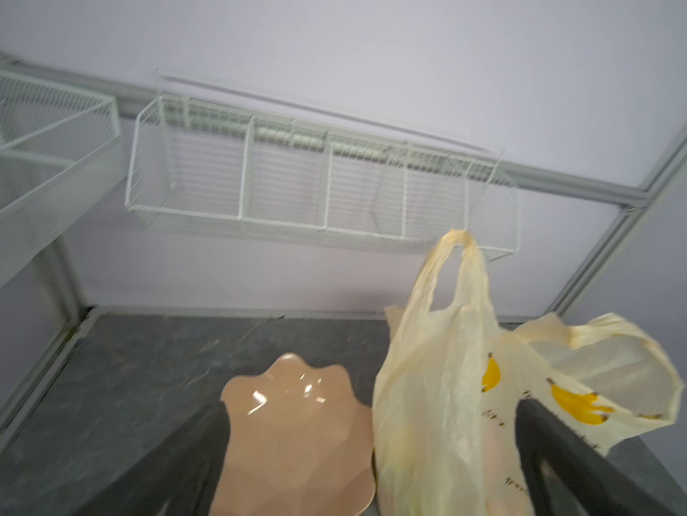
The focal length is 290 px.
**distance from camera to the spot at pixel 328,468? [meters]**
about 0.453 m

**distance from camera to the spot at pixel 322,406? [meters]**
about 0.510 m

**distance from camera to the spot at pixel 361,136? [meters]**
about 0.479 m

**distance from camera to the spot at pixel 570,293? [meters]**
about 0.794 m

